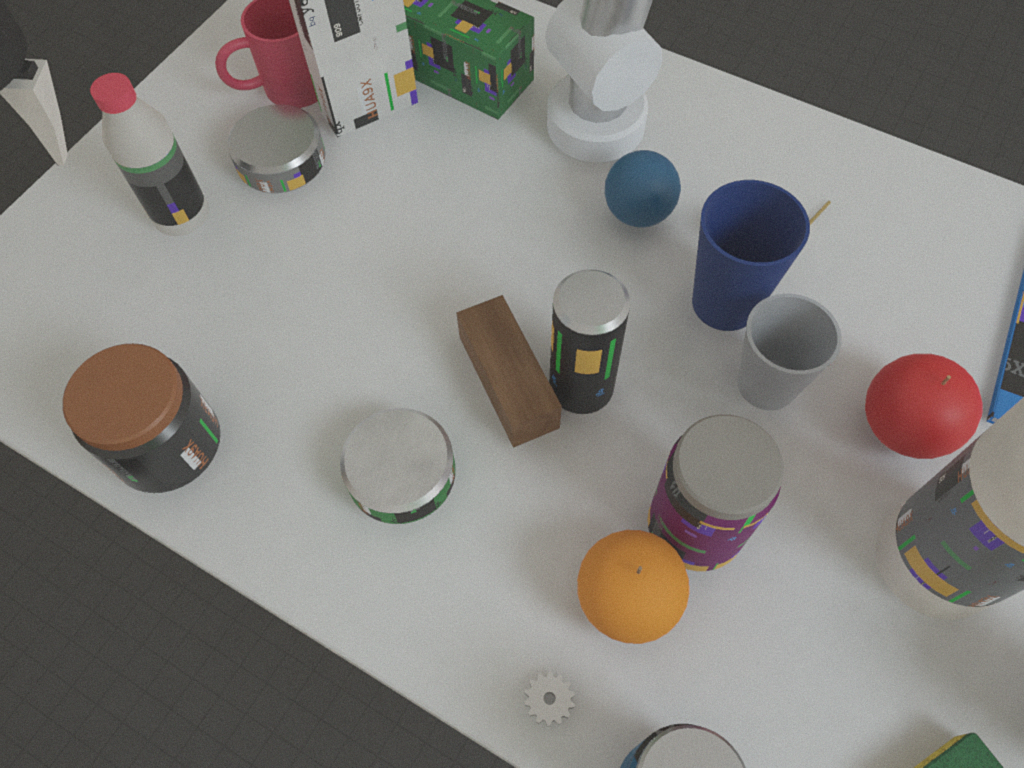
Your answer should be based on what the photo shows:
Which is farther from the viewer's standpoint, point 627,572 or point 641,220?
point 641,220

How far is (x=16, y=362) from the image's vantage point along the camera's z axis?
731 millimetres

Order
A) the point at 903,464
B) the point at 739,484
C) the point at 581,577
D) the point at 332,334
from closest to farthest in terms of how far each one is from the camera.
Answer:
1. the point at 739,484
2. the point at 581,577
3. the point at 903,464
4. the point at 332,334

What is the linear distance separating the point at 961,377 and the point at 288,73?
64.0 cm

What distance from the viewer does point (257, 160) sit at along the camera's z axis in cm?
78.4

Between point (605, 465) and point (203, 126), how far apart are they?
52.1 cm

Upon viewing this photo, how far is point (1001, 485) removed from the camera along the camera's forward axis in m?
0.474

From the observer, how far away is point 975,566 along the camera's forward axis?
0.531 metres

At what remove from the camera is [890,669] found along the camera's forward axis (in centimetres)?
60.5

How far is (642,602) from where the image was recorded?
56.2 centimetres

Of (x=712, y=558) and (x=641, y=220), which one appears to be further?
(x=641, y=220)

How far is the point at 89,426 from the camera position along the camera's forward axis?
0.597 m

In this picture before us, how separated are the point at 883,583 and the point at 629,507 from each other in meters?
0.191

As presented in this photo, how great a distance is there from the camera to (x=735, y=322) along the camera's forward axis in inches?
28.24

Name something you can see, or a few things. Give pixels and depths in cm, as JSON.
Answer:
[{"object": "ball", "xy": [642, 188], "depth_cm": 73.1}, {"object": "cup", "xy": [787, 345], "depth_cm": 69.5}]

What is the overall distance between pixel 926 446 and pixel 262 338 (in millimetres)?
532

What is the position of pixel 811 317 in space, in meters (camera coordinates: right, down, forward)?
(0.228, -0.051, 0.659)

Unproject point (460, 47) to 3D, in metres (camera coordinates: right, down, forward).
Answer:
(-0.047, -0.309, 0.796)
